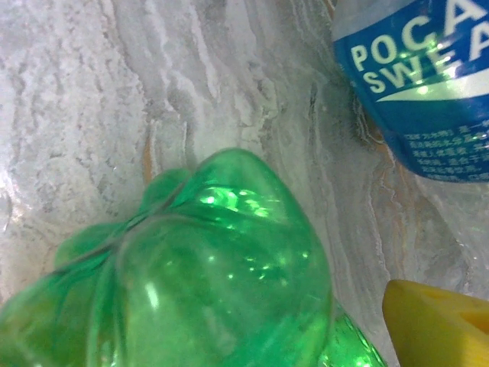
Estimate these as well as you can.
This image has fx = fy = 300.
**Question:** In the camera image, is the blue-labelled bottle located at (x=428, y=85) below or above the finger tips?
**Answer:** above

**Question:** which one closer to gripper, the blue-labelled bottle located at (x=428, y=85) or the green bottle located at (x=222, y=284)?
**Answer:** the green bottle

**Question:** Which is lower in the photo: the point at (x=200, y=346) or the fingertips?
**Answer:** the point at (x=200, y=346)

